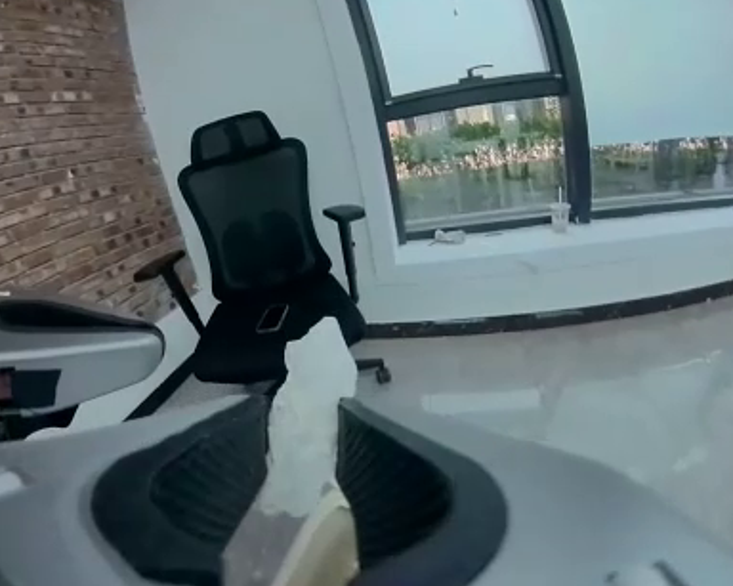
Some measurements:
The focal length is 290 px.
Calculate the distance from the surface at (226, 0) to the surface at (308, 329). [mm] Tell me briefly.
About 1407 mm apart.
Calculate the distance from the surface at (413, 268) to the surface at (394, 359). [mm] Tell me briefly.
About 411 mm apart.
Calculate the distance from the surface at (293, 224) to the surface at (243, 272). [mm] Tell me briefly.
About 267 mm apart.
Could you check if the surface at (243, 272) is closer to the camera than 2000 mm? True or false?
true
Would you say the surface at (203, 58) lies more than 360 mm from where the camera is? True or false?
true
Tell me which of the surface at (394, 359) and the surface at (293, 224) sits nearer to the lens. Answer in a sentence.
I'd say the surface at (293, 224).
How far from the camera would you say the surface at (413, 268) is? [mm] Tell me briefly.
Approximately 1244 mm.
